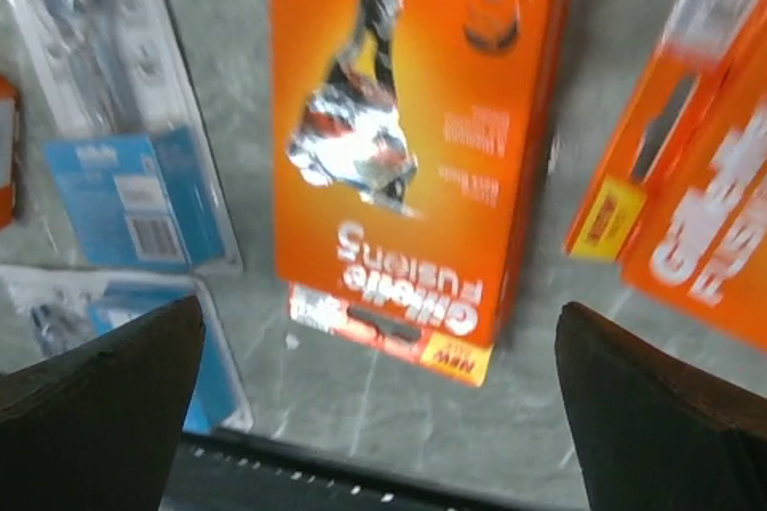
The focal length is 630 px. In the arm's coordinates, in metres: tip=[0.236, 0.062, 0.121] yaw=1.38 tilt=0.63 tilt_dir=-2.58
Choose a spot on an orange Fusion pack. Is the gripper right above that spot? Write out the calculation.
Orange Fusion pack: pixel (742, 200)
Spot straight below the gripper: (491, 199)
Error right in the image ≈ 0.075 m
Error up in the image ≈ 0.012 m
Image right, in the arm's axes = (cos(yaw), sin(yaw)) = (cos(1.38), sin(1.38)) = (0.190, 0.982)
Image up, in the arm's axes = (-sin(yaw), cos(yaw)) = (-0.982, 0.190)
Move = error right × image right + error up × image up = 0.075 × (0.190, 0.982) + 0.012 × (-0.982, 0.190) = (0.002, 0.076) m
Goal = tip + move = (0.236, 0.062) + (0.002, 0.076) = (0.238, 0.138) m
Length of the move = √(0.002² + 0.076²) = 0.076 m
Lined up (within 0.02 m)? 0.076 ≥ 0.02, so no
